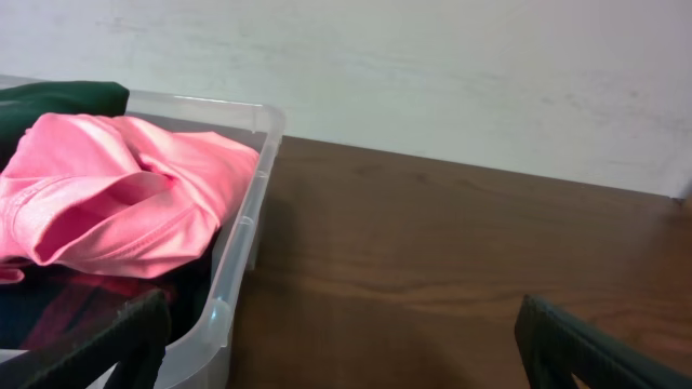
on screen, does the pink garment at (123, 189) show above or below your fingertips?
above
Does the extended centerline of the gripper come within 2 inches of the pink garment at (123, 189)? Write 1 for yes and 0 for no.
0
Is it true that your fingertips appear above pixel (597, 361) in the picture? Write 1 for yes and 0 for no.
1
